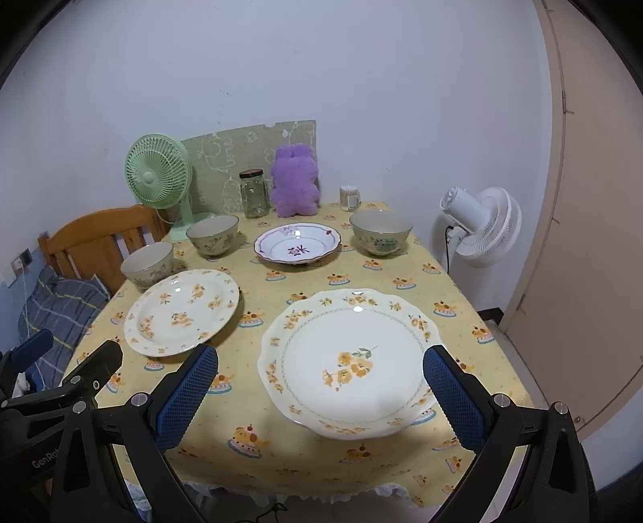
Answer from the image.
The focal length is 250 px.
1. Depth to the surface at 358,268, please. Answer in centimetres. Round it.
46 cm
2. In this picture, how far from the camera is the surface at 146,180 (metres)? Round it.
0.49 m
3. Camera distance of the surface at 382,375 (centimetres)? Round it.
26 cm
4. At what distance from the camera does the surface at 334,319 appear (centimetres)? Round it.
33 cm
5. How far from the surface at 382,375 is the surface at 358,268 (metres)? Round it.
0.24 m
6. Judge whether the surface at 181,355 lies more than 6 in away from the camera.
yes
